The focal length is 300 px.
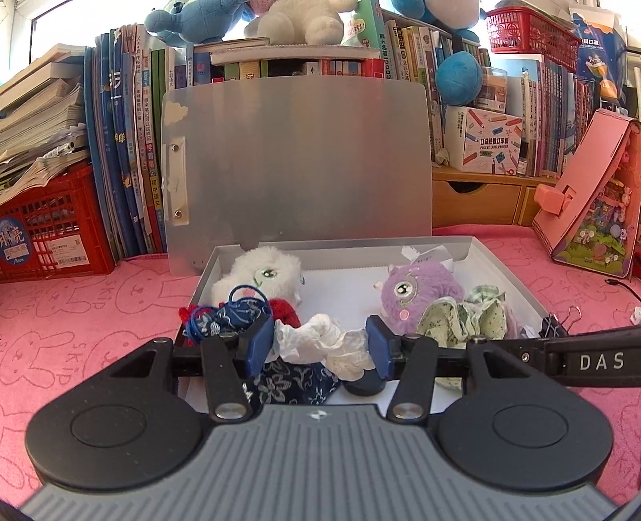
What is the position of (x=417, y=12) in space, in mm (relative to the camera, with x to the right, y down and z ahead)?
(142, -352, 317)

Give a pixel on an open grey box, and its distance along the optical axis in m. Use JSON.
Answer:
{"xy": [501, 273], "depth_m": 0.269}

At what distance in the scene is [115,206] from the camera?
0.301 meters

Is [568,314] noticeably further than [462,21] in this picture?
No

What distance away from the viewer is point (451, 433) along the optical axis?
0.049 m

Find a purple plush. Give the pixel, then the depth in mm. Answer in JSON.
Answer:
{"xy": [417, 293], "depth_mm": 230}

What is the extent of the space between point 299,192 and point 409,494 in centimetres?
31.8

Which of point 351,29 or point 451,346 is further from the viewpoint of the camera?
point 351,29

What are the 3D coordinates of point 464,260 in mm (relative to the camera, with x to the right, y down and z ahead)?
(174, 10, 334)

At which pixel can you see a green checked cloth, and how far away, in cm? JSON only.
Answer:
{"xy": [461, 321], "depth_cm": 18.7}

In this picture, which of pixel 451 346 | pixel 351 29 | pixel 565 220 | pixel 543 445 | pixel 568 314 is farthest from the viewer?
pixel 351 29

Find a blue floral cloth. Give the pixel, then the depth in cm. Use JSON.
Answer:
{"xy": [293, 381], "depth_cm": 15.8}

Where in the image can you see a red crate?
(52,225)

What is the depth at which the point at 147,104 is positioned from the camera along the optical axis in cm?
27.0

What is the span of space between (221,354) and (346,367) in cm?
7.0

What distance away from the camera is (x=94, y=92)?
0.228 m

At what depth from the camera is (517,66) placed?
0.365 metres

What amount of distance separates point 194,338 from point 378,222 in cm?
25.5

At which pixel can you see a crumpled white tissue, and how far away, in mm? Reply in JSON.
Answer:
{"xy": [321, 341], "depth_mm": 142}

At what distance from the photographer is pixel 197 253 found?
31.6 centimetres

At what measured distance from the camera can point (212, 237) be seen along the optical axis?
319 millimetres

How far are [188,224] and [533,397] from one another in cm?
33.0

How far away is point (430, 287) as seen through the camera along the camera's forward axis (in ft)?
0.759
